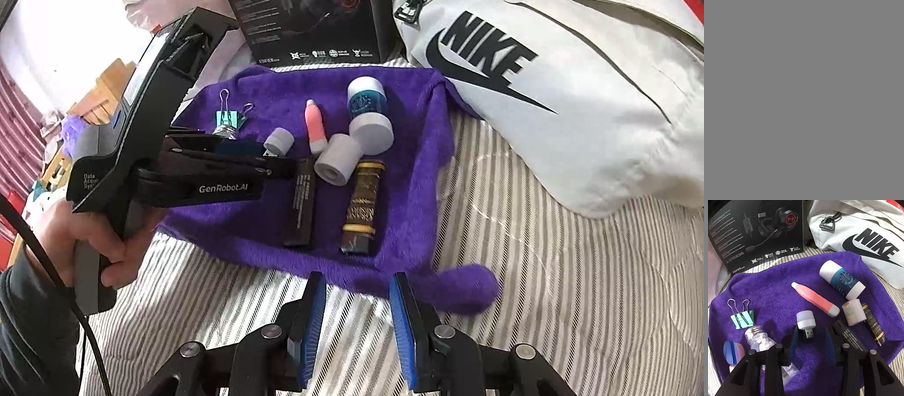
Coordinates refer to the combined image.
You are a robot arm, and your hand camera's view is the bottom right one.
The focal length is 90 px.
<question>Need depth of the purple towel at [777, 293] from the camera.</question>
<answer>15.4 cm.</answer>
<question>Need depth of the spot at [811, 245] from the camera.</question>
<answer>23.6 cm.</answer>
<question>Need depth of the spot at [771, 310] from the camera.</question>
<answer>14.0 cm.</answer>
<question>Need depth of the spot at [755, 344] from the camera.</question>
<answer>8.6 cm.</answer>
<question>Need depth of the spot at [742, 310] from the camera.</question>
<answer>13.8 cm.</answer>
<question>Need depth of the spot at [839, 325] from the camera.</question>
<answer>11.4 cm.</answer>
